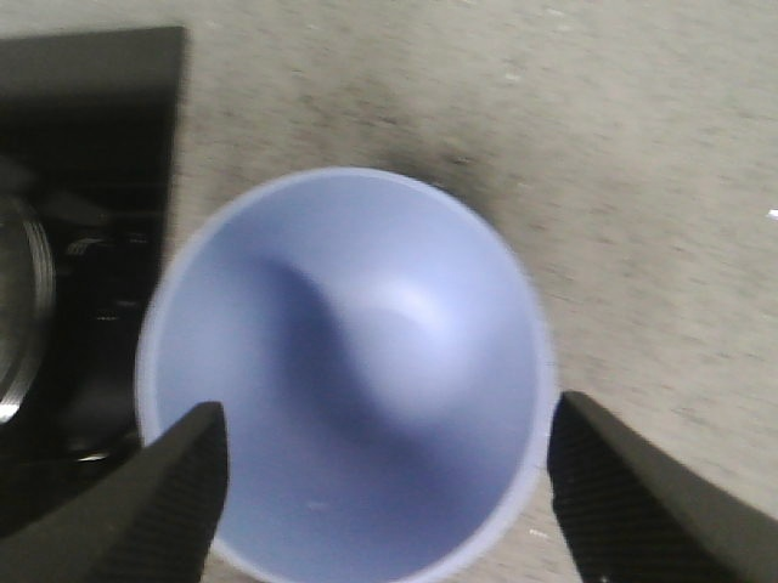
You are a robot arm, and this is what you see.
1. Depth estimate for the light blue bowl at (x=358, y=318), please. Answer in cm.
28.1 cm.
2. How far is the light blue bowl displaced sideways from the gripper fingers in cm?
Left by 1.5 cm.
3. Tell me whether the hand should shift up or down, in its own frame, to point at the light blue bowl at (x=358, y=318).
Down.
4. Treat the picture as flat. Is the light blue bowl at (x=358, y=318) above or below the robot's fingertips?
Above.
